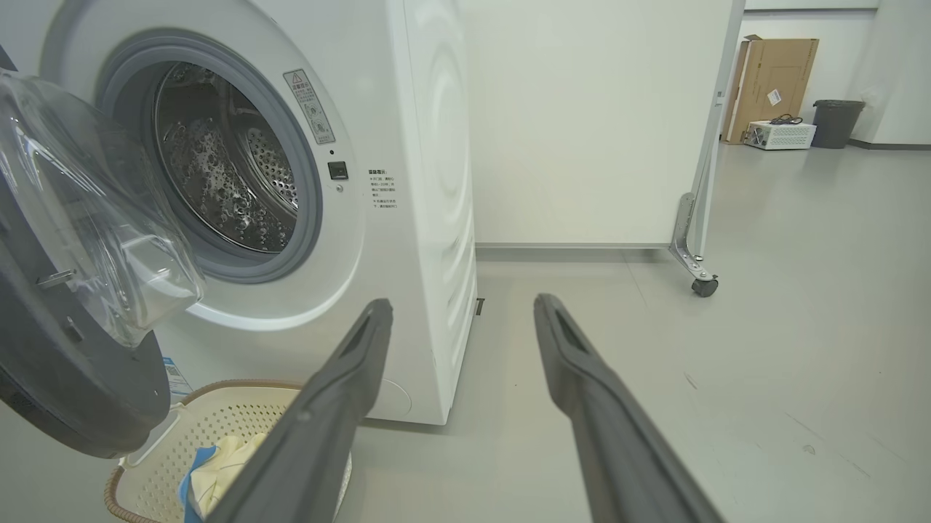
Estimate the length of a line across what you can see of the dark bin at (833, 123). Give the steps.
Physical size ≈ 25.5 cm
Opposite edges: (812, 122), (854, 125)
Size in pixels = sqrt((854 - 812)^2 + (125 - 122)^2) = 42 px
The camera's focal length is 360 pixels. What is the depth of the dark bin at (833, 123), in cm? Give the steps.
Distance = focal length * physical size / size in pixels = 360 * 25.5 / 42 = 218.6 cm
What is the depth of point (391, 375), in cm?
57.5
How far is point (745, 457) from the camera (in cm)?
55.9
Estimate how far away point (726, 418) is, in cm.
62.7
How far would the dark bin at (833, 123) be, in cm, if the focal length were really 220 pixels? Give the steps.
Distance = focal length * physical size / size in pixels = 220 * 25.5 / 42 = 133.6 cm
